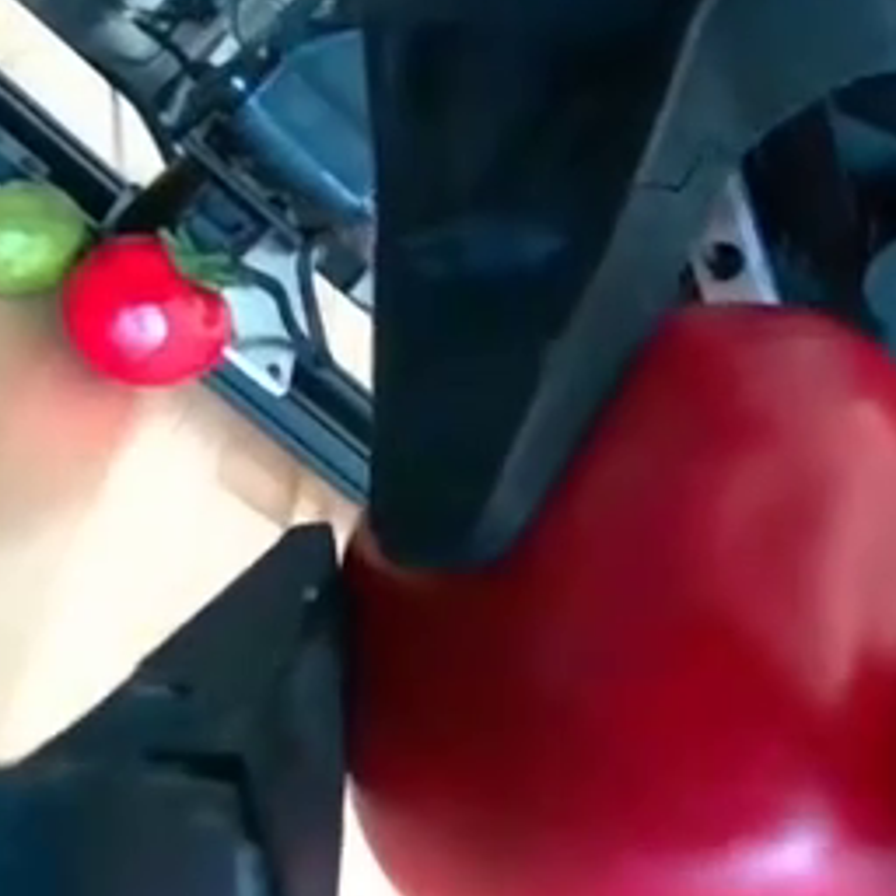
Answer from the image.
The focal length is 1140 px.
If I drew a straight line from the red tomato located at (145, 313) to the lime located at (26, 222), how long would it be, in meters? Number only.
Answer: 0.061
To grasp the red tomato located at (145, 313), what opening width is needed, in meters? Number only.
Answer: 0.070
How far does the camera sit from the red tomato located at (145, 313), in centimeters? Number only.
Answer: 49.3
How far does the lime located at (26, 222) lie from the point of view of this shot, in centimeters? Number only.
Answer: 48.0
